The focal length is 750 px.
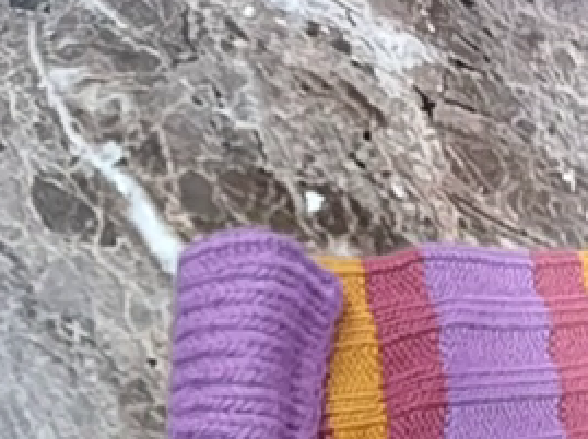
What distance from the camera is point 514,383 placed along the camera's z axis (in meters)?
0.113

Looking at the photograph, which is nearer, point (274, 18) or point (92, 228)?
point (92, 228)

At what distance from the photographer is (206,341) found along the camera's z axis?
0.098 meters

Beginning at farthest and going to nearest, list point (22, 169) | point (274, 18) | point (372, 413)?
point (274, 18) > point (22, 169) > point (372, 413)

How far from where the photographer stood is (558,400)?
113 mm

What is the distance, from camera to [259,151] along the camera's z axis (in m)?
0.138

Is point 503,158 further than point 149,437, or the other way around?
point 503,158

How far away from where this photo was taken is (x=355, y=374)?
0.366ft

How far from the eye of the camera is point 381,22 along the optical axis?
15.8cm

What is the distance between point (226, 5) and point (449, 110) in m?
0.052

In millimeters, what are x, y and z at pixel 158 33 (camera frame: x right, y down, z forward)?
(-28, -38, 149)

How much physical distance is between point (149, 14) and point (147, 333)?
0.070 m

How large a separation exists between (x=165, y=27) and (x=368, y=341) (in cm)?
7.8

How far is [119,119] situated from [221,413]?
2.63 inches

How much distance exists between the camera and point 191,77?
0.145 meters

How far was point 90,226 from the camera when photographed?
0.127m

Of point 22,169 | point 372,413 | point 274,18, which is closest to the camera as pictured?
point 372,413

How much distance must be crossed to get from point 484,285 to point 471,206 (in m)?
0.022

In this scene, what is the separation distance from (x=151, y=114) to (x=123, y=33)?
2.2cm

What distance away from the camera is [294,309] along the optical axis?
0.103 metres

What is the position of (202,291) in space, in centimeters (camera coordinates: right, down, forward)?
(-1.2, 1.0, 10.1)

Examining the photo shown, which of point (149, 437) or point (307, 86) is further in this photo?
point (307, 86)

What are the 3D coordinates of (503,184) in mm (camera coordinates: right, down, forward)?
(41, -7, 141)
